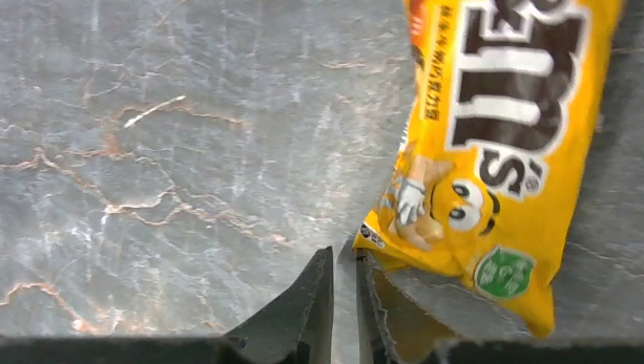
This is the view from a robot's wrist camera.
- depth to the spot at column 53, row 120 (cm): 21.1
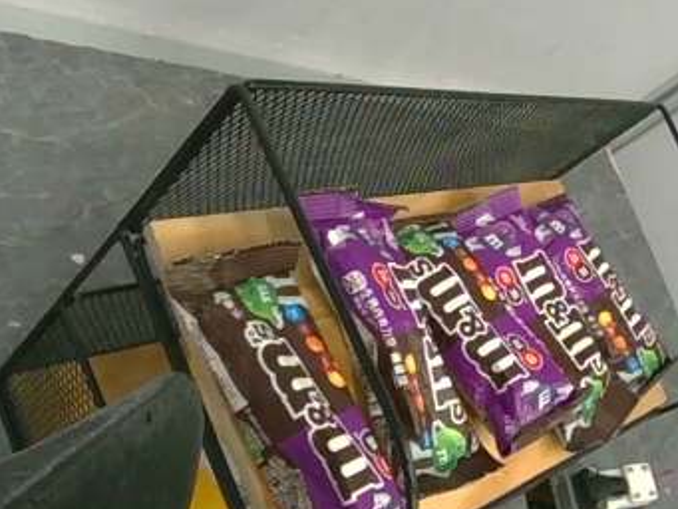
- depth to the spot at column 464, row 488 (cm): 35.8
